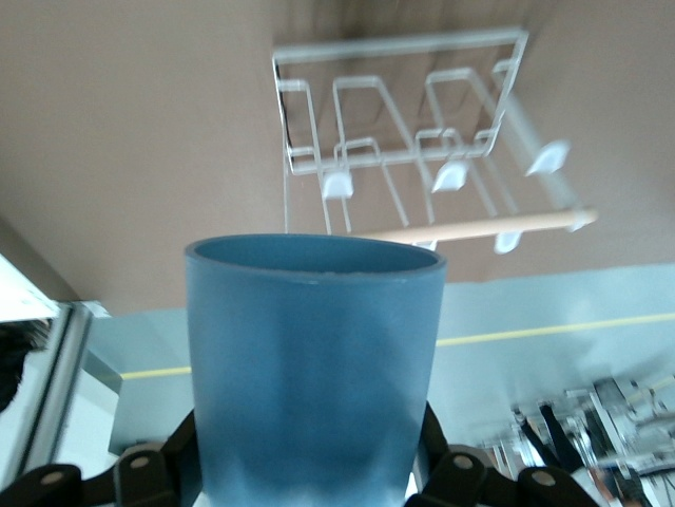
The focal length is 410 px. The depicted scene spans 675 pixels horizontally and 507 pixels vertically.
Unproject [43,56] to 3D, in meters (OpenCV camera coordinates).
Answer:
(-0.244, -0.165, 0.333)

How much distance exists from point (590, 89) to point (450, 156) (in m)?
0.155

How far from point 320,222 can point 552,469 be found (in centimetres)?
45.3

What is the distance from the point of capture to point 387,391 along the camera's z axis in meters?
0.101

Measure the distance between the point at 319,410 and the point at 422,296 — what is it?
0.121 feet

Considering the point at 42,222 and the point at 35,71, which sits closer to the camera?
the point at 35,71

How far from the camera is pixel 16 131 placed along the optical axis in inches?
15.14

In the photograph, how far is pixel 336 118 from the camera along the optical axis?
0.414 metres

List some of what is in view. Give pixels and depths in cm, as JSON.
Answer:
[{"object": "rack", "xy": [401, 128], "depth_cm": 41.7}, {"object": "cup", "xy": [313, 363], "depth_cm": 9.3}, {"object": "brown table", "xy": [138, 128], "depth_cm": 39.6}]

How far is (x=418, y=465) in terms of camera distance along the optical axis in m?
0.131

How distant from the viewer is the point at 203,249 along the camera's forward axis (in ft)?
0.406

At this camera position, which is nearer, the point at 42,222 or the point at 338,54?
the point at 338,54

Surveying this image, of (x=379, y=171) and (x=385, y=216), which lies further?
(x=385, y=216)

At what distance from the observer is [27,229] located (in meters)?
0.489

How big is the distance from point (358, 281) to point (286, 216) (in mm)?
437

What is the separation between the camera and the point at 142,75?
35.5 cm

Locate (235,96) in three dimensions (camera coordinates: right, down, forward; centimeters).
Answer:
(-9.8, -15.1, 38.1)

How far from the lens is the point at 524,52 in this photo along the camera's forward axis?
1.256ft
